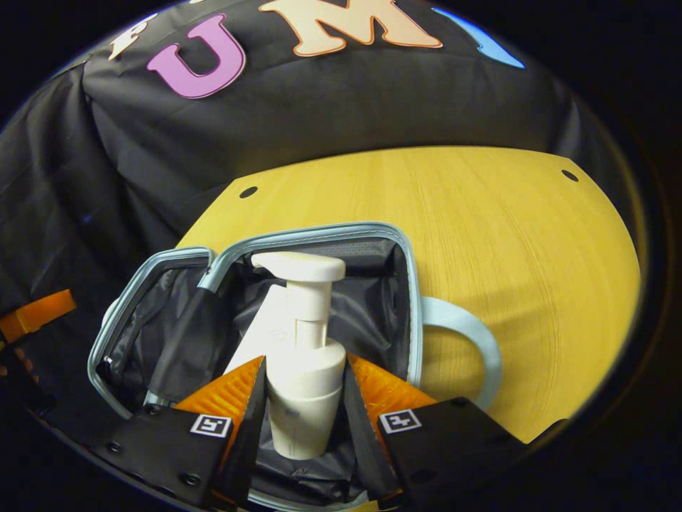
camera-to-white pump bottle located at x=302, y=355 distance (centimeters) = 10.0
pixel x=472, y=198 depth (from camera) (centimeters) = 34.9
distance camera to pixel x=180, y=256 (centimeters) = 30.7
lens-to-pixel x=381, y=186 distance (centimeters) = 41.7
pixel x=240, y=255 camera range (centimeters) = 27.5
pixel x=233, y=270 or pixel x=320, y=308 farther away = pixel x=233, y=270
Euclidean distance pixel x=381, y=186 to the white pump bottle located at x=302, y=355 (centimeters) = 39.0
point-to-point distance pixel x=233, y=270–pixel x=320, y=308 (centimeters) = 21.6
